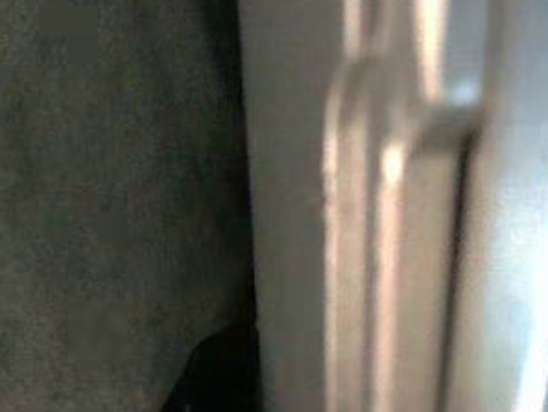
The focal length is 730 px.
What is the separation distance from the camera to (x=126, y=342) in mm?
86

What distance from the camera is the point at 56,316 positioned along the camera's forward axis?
3.07 inches

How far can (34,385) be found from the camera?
0.252 feet

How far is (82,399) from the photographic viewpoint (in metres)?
0.082
